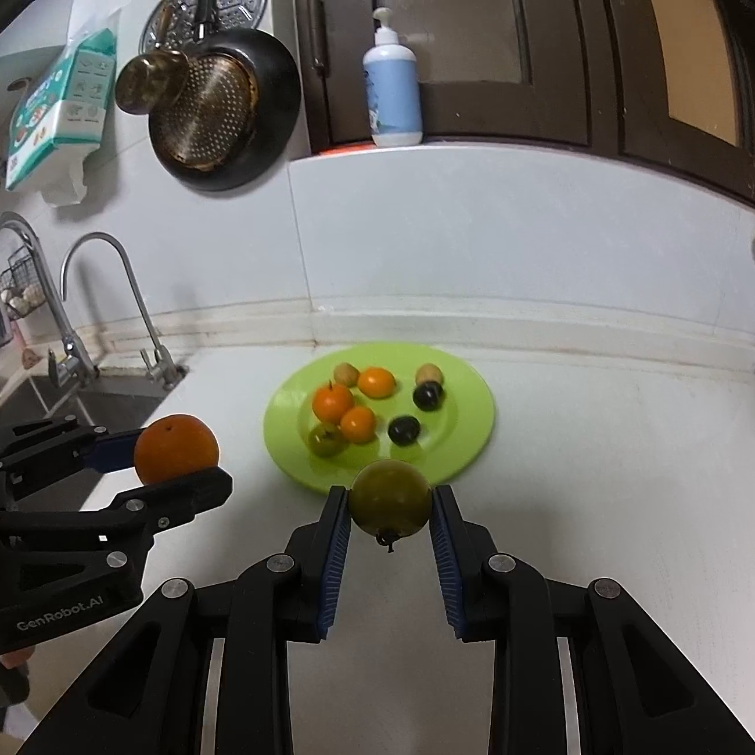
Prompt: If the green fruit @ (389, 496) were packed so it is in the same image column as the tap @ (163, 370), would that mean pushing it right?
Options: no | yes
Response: no

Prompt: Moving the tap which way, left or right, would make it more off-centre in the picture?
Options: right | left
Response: left

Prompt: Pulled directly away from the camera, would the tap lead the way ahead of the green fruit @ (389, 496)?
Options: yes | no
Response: yes

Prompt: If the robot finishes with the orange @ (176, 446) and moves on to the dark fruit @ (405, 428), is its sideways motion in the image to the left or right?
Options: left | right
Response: right

